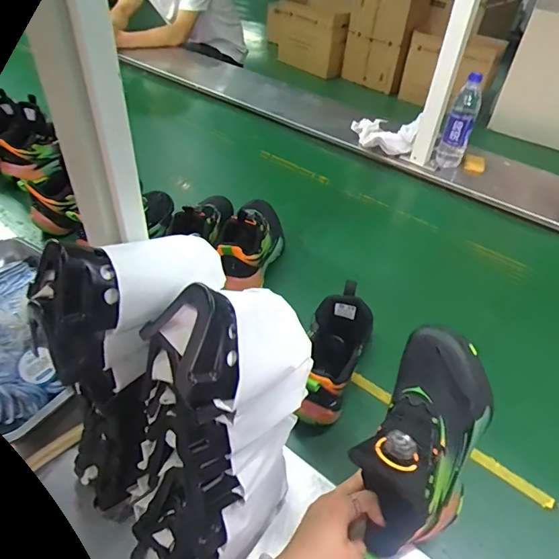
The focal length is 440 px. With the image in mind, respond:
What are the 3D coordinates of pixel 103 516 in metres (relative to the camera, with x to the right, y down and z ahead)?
(-0.194, 0.262, 0.487)

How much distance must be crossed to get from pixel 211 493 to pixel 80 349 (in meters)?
0.162

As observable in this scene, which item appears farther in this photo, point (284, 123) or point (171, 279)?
point (284, 123)

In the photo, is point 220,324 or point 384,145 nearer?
point 220,324

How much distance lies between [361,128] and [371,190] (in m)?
0.175

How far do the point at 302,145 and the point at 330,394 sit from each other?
3.063 ft

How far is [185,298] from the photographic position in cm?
32.1

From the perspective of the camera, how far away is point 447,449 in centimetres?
44.1

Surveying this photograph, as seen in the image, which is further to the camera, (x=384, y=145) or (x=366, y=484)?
(x=384, y=145)

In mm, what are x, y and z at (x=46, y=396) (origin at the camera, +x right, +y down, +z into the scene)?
(-279, 140, 526)

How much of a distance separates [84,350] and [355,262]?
2.277 ft

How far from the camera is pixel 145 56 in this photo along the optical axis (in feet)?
4.789

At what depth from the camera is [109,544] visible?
1.561 feet

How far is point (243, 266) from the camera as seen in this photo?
720 mm

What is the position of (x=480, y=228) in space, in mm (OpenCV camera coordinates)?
(517, -132, 1134)

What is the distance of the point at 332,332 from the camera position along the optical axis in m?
0.613

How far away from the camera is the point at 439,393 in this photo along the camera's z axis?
1.481 feet

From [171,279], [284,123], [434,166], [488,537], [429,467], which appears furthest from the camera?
[284,123]

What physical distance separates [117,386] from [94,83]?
24.6 cm

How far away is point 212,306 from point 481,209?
3.307ft

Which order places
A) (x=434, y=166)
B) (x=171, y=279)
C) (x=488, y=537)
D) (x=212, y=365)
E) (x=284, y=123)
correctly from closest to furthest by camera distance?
(x=212, y=365), (x=171, y=279), (x=488, y=537), (x=434, y=166), (x=284, y=123)

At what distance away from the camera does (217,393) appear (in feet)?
1.076

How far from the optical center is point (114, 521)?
0.486m
